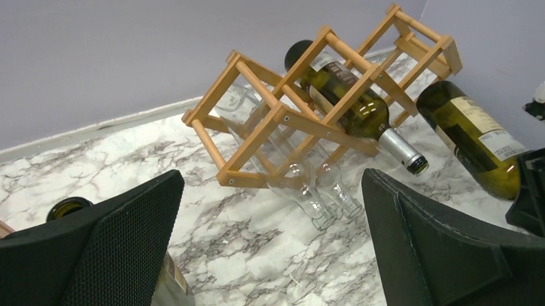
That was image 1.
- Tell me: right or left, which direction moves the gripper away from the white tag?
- Left.
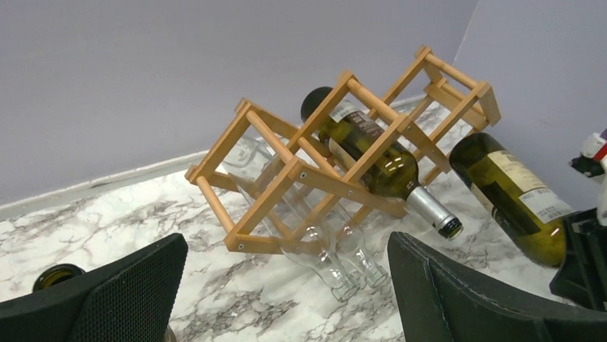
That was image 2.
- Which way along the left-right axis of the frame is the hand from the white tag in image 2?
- Left.
